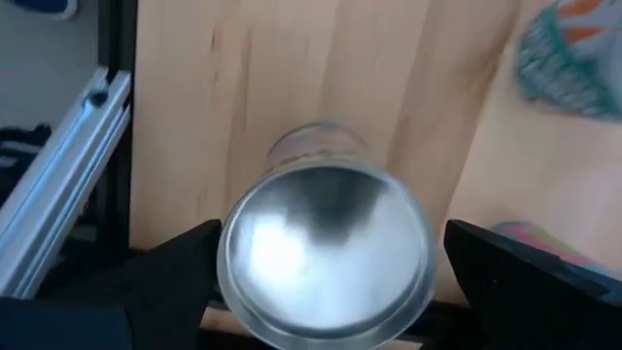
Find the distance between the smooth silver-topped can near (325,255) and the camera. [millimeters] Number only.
102

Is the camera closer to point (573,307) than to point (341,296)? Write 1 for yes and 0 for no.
1

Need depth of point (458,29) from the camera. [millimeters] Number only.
162

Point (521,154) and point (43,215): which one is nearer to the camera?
point (43,215)

